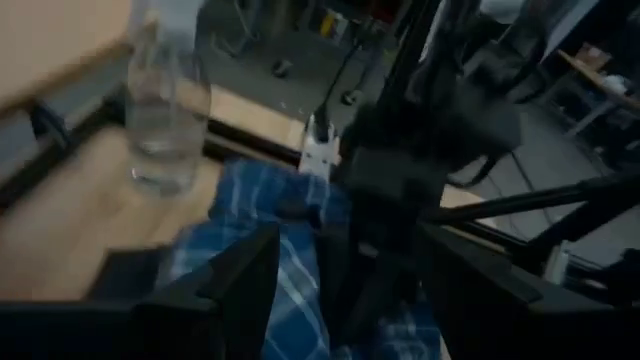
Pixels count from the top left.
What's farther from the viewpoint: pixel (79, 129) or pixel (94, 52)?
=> pixel (94, 52)
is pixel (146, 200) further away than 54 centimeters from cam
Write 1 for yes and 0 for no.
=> 0
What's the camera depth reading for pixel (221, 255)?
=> ~7.9 centimeters
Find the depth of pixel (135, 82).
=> ~31.6 centimeters
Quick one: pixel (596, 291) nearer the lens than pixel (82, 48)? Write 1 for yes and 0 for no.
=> 0
